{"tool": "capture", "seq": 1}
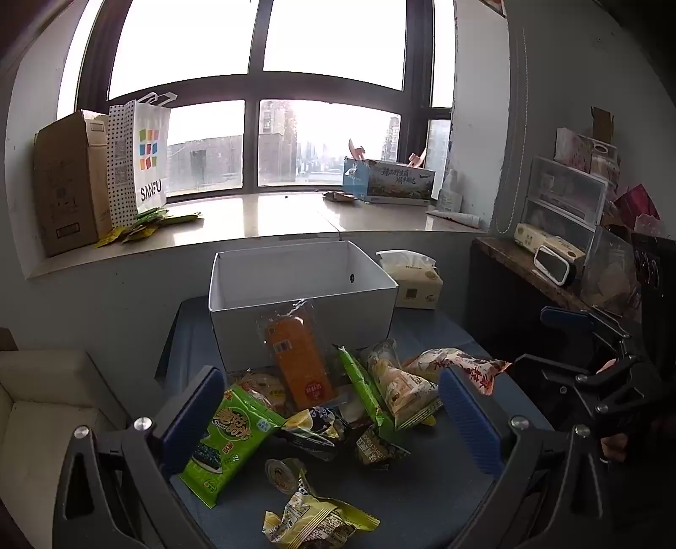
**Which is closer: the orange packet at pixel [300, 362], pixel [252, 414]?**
Pixel [252, 414].

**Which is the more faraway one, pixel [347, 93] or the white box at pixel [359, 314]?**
Pixel [347, 93].

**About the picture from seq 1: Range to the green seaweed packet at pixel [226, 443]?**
9.7 inches.

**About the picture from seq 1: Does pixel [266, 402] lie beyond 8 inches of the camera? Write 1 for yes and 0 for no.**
1

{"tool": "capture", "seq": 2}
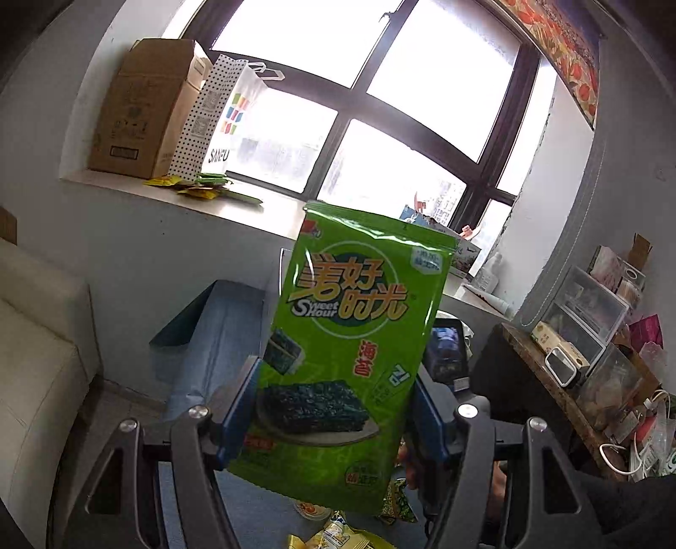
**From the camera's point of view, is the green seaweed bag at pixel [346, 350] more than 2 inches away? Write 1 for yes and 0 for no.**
1

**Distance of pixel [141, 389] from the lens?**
26.0 inches.

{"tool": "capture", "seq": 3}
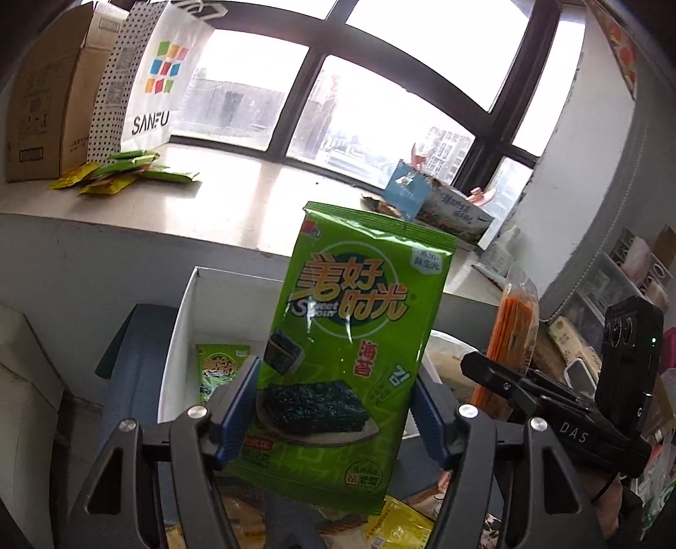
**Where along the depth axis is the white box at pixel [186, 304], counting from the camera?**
9.4 inches.

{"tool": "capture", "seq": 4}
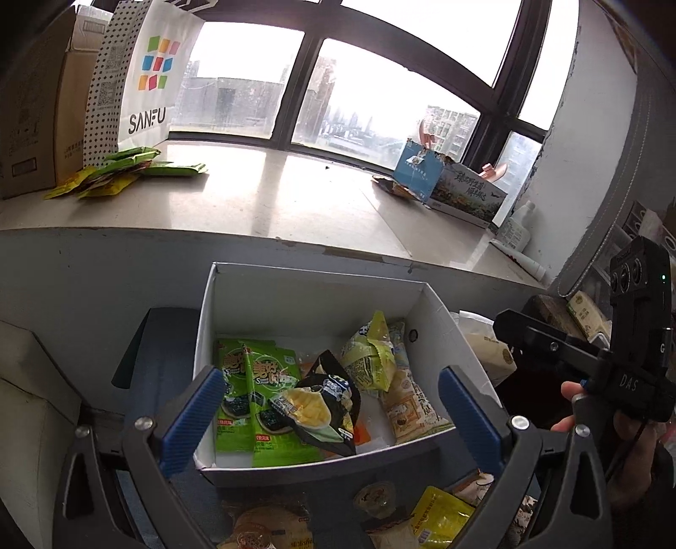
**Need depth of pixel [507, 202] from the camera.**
29.6 inches.

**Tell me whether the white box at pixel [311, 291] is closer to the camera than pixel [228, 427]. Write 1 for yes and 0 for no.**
0

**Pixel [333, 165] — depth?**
27.3 inches.

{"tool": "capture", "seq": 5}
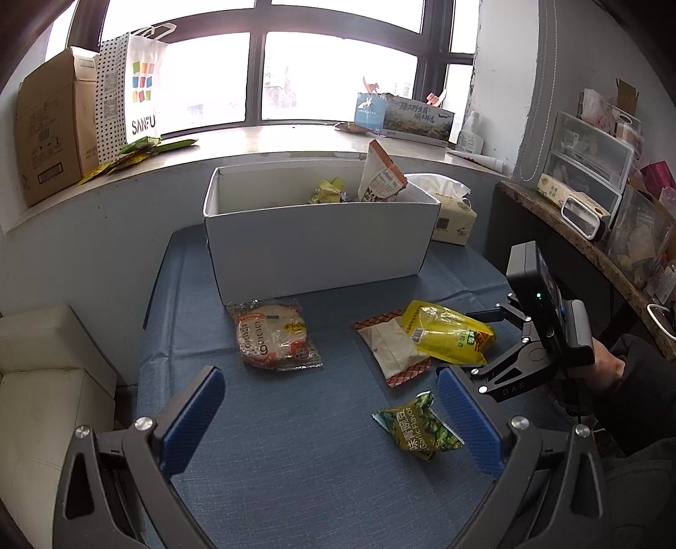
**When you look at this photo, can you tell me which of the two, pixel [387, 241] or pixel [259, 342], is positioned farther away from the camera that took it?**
Pixel [387, 241].

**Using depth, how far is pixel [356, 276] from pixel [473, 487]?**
11.4 inches.

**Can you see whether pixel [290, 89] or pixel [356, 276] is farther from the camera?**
Pixel [290, 89].

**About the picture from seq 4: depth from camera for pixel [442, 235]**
20.9 inches.

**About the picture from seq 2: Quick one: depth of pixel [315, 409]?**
4.1 inches.

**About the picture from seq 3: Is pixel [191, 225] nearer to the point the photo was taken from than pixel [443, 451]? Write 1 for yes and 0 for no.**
0

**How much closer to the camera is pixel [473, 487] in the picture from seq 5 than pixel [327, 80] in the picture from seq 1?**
25.8 inches.

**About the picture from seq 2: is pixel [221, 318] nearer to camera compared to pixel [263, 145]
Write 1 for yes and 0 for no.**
1

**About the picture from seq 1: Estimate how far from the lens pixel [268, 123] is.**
34.3 inches.

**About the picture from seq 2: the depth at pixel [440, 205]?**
45.2 inches.

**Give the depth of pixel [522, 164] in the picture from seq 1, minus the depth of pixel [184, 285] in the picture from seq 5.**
12.0 inches.

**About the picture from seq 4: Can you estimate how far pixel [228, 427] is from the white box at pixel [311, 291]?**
7.2 inches.

